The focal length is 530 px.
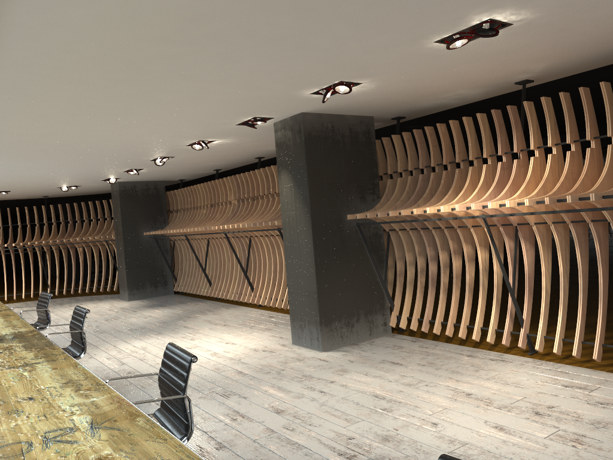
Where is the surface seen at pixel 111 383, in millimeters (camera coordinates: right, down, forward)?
(-2040, 1703, 5557)

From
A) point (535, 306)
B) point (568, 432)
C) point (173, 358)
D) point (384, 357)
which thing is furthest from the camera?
point (535, 306)

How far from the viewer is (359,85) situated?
16.8 feet

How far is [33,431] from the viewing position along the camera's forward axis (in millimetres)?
2228

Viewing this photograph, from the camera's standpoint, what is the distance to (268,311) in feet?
30.4

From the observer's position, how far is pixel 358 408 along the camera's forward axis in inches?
167

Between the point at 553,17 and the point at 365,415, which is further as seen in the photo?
the point at 365,415

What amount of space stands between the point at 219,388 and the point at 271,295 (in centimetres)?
429

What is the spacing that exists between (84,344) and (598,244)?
4825mm

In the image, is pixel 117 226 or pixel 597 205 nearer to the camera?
pixel 597 205

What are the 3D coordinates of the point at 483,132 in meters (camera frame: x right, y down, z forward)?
(1.88, -0.94, 5.65)

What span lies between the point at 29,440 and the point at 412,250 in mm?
5276

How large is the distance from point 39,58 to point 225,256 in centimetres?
772

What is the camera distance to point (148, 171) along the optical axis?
10.7 meters

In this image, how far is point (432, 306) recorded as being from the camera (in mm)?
6398

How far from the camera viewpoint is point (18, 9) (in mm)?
2815

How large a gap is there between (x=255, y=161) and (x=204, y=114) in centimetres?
479

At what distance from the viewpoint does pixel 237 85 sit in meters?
4.71

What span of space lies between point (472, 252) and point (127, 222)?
345 inches

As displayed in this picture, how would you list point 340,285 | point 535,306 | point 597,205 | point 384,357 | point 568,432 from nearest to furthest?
point 568,432 < point 597,205 < point 384,357 < point 340,285 < point 535,306

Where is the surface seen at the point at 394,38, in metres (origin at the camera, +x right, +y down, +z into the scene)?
(0.63, -1.30, 3.80)

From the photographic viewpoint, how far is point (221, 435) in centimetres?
393
